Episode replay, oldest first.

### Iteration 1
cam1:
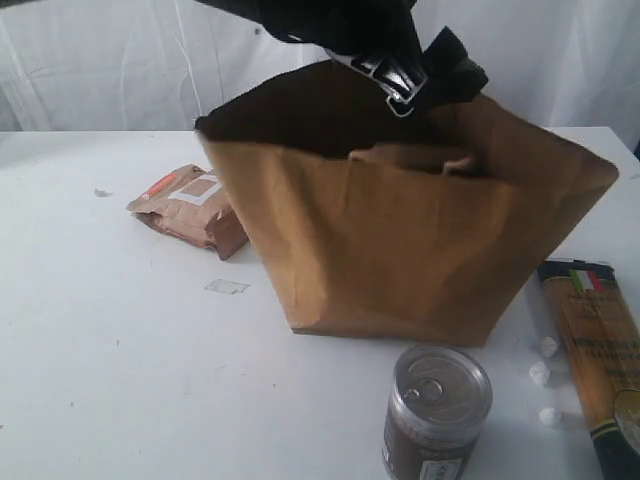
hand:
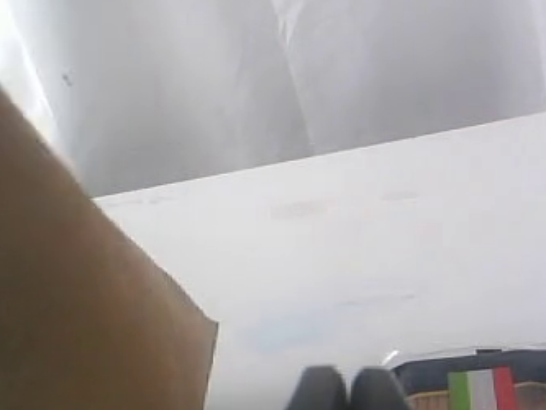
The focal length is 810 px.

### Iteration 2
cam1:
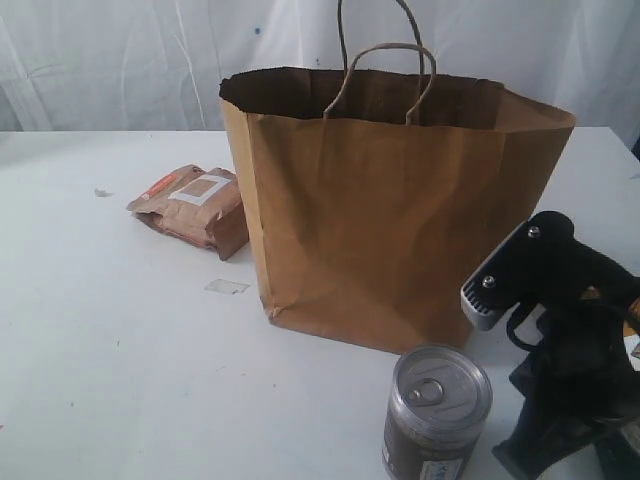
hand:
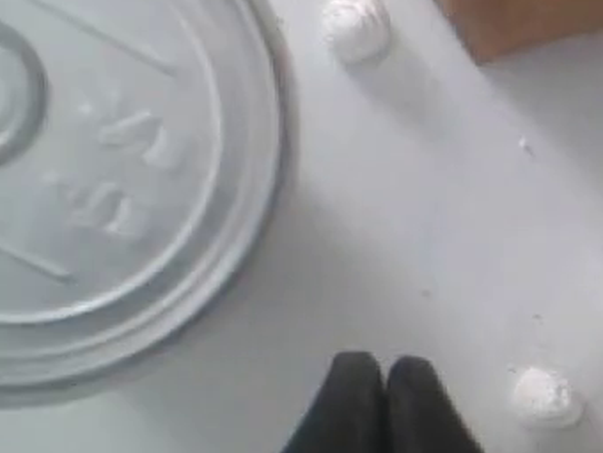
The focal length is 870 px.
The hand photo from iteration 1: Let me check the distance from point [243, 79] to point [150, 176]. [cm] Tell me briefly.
Straight line: 14.5 cm.

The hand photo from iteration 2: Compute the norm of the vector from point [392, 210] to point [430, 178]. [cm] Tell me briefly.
roughly 1.4 cm

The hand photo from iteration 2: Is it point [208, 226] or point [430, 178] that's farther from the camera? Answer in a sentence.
The more distant is point [430, 178].

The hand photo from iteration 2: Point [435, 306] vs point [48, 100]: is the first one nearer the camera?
no

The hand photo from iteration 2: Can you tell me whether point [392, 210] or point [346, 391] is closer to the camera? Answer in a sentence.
The closer one is point [346, 391].

